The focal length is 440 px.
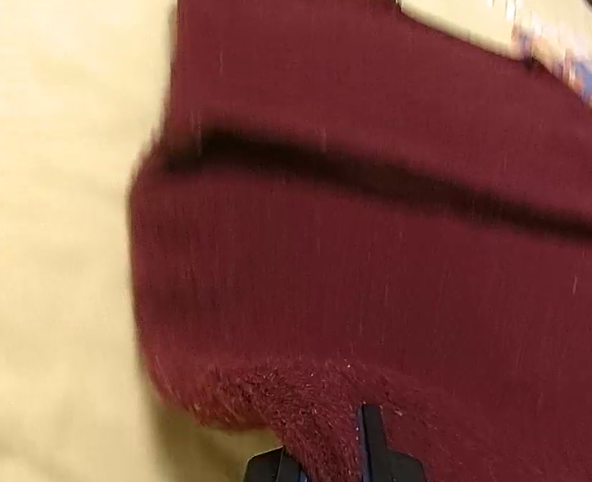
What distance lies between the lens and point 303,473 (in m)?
0.083

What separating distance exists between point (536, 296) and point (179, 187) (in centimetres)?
20.1

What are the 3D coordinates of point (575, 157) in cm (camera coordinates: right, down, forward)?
(24.7, -8.3, 33.6)

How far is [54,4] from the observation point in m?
0.296

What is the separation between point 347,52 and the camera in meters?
0.302

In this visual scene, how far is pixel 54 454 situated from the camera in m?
0.158

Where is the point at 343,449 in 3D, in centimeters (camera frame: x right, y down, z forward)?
(1.0, 4.6, 8.9)

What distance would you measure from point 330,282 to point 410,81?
191 millimetres

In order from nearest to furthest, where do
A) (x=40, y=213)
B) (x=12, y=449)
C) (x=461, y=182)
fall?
1. (x=12, y=449)
2. (x=40, y=213)
3. (x=461, y=182)

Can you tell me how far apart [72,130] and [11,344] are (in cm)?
13.0

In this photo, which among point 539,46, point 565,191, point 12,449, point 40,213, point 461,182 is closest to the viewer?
point 12,449

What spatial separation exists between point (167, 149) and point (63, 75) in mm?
132

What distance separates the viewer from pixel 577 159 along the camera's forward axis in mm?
335

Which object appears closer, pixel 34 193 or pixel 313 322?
pixel 313 322

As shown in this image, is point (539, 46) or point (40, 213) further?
point (539, 46)

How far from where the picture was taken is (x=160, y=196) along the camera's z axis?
0.621 ft

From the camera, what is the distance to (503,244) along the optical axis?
241mm

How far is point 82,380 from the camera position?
0.583 feet

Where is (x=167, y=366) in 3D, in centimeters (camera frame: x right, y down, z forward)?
(-4.7, 4.4, 15.1)

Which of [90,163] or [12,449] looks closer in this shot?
[12,449]

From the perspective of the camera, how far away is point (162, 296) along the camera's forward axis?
165 millimetres

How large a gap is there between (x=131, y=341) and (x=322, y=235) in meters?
0.102

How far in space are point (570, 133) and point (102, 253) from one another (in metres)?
0.403
